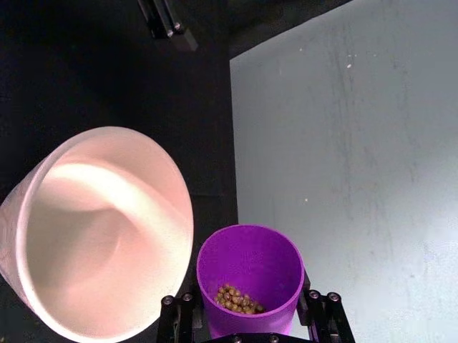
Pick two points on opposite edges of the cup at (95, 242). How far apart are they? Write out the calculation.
Real size ≈ 12.8 cm
Opposite edges: (30, 308), (174, 164)
Size in pixels = √((174 - 30)² + (308 - 164)²) = 204 px
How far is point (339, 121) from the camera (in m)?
0.688
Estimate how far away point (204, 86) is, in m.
0.431
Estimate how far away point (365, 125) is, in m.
0.659
